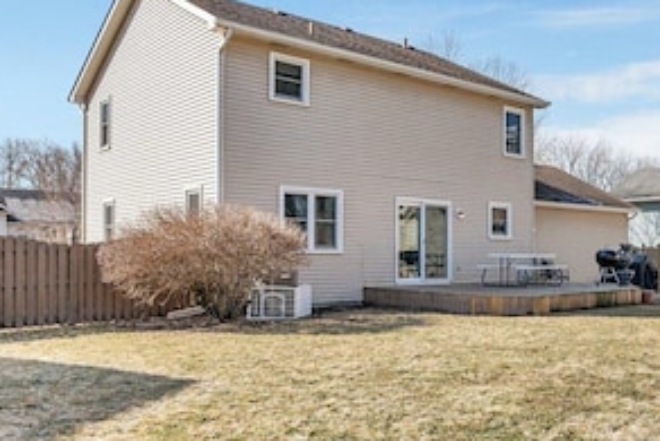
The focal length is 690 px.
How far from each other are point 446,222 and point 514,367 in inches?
369

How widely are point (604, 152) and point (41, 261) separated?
42.2 meters

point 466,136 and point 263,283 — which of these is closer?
point 263,283

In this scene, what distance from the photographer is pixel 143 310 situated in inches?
485

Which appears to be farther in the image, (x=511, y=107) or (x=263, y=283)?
(x=511, y=107)

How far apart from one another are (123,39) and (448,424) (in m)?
14.3

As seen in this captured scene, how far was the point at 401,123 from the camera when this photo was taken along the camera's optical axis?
15.3 meters

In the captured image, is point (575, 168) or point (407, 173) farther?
point (575, 168)

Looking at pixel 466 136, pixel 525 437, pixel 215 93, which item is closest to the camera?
pixel 525 437

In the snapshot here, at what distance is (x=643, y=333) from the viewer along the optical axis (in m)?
8.93

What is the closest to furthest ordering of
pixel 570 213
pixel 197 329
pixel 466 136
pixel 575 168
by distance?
pixel 197 329 < pixel 466 136 < pixel 570 213 < pixel 575 168

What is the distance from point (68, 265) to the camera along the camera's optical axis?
1180 cm

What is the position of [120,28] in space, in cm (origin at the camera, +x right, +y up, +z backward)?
(-451, 426, -1692)

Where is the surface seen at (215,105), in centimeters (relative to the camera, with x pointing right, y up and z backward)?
(-194, 203, -1312)

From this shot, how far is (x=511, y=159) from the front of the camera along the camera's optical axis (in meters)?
17.3

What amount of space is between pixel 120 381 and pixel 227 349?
1942 millimetres

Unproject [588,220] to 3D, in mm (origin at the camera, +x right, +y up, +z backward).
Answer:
(8064, 14, -20602)

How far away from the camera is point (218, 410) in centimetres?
543

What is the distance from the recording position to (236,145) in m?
13.1

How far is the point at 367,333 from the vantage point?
9651 millimetres

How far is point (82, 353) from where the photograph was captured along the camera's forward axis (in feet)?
28.0

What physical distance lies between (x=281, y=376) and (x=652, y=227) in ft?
89.3

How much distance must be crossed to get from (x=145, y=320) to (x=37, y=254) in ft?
6.20
